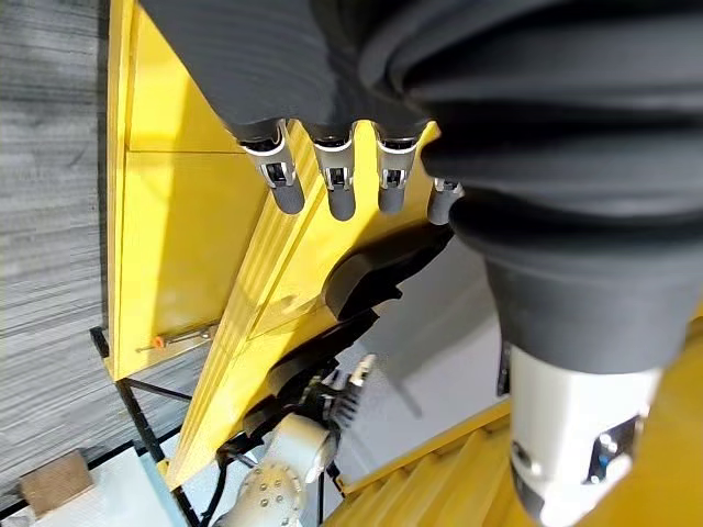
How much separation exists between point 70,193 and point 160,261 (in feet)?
0.803

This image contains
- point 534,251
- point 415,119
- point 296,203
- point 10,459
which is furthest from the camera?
point 10,459

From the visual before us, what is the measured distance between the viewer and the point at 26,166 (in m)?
0.672

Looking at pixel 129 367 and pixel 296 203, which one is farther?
pixel 129 367

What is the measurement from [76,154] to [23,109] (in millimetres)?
121

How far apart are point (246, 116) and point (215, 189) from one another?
72.1cm

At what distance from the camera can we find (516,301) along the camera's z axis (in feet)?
0.220

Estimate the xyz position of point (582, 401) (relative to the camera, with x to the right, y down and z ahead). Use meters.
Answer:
(0.045, 0.024, 0.069)

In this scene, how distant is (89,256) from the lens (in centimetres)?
91.2

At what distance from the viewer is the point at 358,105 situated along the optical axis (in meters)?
0.087

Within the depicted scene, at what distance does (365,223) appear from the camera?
393 mm

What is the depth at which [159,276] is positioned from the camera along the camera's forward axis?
32.06 inches

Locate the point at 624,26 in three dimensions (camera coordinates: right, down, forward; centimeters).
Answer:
(3.0, -2.9, 3.8)

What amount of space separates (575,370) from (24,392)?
1540 millimetres

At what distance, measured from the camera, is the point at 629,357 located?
0.060 meters

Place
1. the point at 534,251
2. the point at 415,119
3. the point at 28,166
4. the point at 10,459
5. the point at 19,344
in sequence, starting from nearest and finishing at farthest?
the point at 534,251 < the point at 415,119 < the point at 28,166 < the point at 19,344 < the point at 10,459

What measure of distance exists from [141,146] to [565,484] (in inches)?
26.76

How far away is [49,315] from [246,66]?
1222 millimetres

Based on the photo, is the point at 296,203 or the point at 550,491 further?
the point at 296,203

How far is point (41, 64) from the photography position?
1.898ft

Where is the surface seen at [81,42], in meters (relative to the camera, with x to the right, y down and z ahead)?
(-0.484, -0.421, 0.597)

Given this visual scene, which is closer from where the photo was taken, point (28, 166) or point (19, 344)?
point (28, 166)

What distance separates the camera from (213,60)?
0.242 feet
